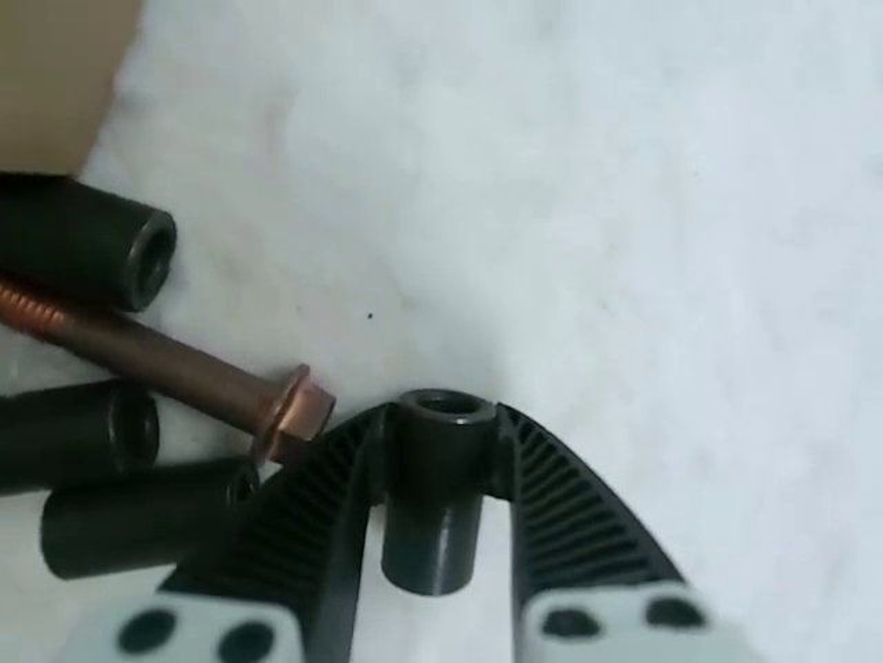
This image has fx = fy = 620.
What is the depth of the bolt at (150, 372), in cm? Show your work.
Actual size ≈ 5.2 cm
Opposite edges: (29, 336), (324, 425)
Apparent size = sqrt((324 - 29)^2 + (425 - 336)^2) = 308 px
Depth = focal length * actual size / apparent size = 620 * 5.2 / 308 = 10.5 cm
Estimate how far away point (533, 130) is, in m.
0.113
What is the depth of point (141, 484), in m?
0.107
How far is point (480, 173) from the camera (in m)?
0.114
